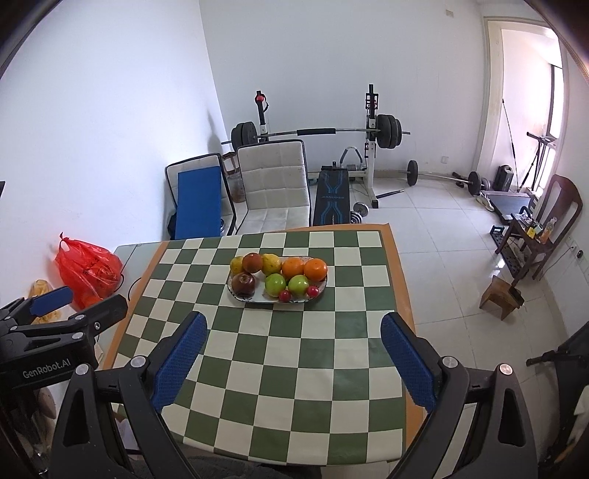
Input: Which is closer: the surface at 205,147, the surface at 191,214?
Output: The surface at 191,214.
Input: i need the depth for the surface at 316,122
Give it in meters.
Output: 2.06 metres.
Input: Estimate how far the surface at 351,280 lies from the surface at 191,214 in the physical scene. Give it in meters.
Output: 1.04 metres.
